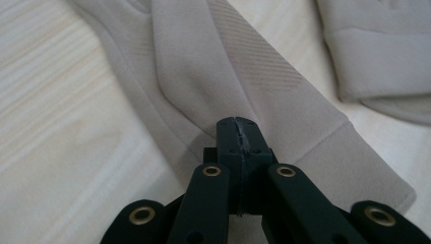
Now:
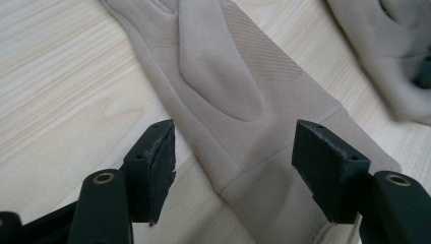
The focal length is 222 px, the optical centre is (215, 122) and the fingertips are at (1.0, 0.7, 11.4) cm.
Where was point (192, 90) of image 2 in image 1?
[174, 109]
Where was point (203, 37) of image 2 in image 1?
[183, 40]
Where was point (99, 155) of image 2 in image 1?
[70, 192]
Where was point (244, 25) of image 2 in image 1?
[233, 24]
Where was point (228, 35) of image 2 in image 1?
[214, 35]
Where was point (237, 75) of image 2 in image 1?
[224, 87]
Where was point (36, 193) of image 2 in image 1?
out of view
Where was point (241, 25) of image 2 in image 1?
[230, 24]
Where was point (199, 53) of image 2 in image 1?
[178, 61]
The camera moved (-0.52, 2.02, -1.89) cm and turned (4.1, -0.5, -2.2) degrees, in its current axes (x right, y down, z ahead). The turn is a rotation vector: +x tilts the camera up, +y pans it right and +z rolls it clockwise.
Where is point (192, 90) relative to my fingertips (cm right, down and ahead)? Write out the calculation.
Match in image 1: (174, 109)
Lens distortion: small
Without the rotation = (174, 109) rotated by (-4.1, 0.5, 2.2) degrees = (176, 123)
Parallax in y = 123 - 90 = 33 px
Pixels from centre = 123 - 122 = 1 px
Depth = (focal length * move down - pixels from centre * move ahead) / parallax = (222 * 2.02 - 1 * (-1.89)) / 33 = (448.44 - (-1.89)) / 33 = 450.33 / 33 = 13.6 cm
Right of the camera = (x - centre x) * depth / focal length = (192 - 215) * 13.6 / 222 = -1.4 cm
Down from the camera = (y - centre y) * depth / focal length = (90 - 122) * 13.6 / 222 = -2.0 cm
Offset = (right, down, depth) - fingertips = (-1.4, -2.0, 13.6) - (1.0, 0.7, 11.4) = (-2.4, -2.7, 2.2) cm
Would the fingertips close on that exact spot? no
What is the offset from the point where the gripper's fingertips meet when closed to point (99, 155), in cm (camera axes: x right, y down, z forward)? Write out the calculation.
Match in image 1: (70, 192)
Lens distortion: small
Without the rotation = (70, 192) rotated by (-4.1, 0.5, 2.2) degrees = (66, 204)
Parallax in y = 204 - 155 = 49 px
Pixels from centre = 204 - 122 = 82 px
Depth = (focal length * move down - pixels from centre * move ahead) / parallax = (222 * 2.02 - 82 * (-1.89)) / 49 = (448.44 - (-154.98)) / 49 = 603.42 / 49 = 12.3 cm
Right of the camera = (x - centre x) * depth / focal length = (99 - 215) * 12.3 / 222 = -6.4 cm
Down from the camera = (y - centre y) * depth / focal length = (155 - 122) * 12.3 / 222 = 1.8 cm
Offset = (right, down, depth) - fingertips = (-6.4, 1.8, 12.3) - (1.0, 0.7, 11.4) = (-7.4, 1.1, 0.9) cm
Would the fingertips close on that exact spot? no
